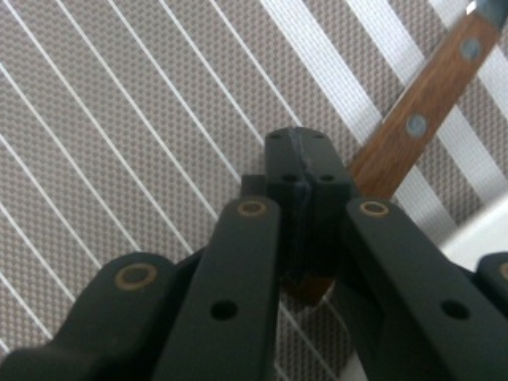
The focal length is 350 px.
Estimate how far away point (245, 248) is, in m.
0.065
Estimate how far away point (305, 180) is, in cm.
8.1
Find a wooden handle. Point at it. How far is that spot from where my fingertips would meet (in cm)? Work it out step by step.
Where the fingertips would meet: pixel (285, 175), depth ≈ 10.8 cm
Wooden handle: pixel (418, 111), depth ≈ 9.2 cm
Ahead = object depth − fingertip depth = 9.2 − 10.8 = -1.6 cm
Right of the fingertips ≈ 3.5 cm
Down from the fingertips ≈ -1.7 cm
Total distance = √(ahead² + right² + down²) = √((-1.6)² + 3.5² + (-1.7)²) = 4.2 cm
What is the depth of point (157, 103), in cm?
10.4
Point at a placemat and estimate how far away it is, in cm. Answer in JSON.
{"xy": [92, 119], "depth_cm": 10.3}
